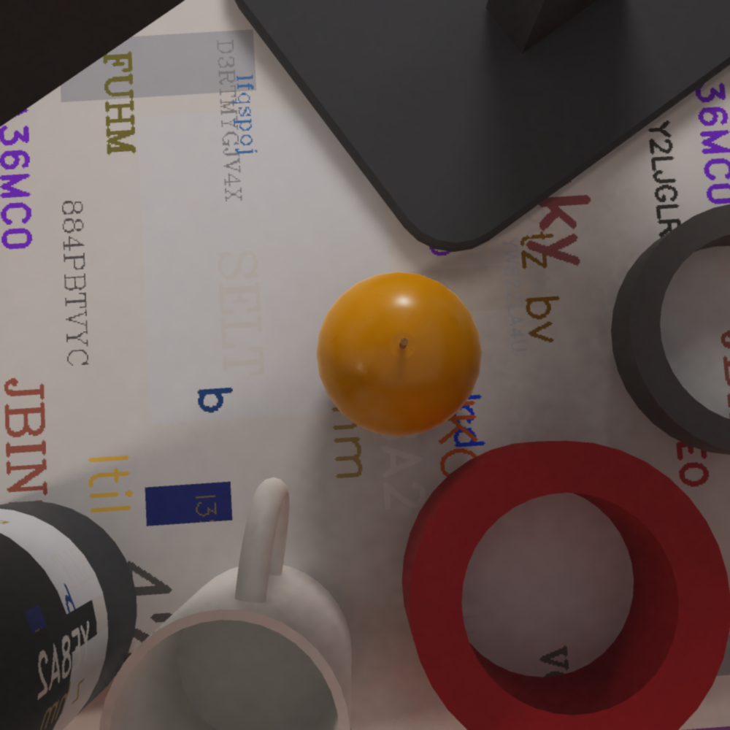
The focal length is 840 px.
depth of the mug @ x=240, y=654 33.4 centimetres.
Distance of point x=350, y=628 from the lens? 33.9 centimetres.
For point x=639, y=118 and point x=469, y=699, which is farther from the camera? Point x=639, y=118.
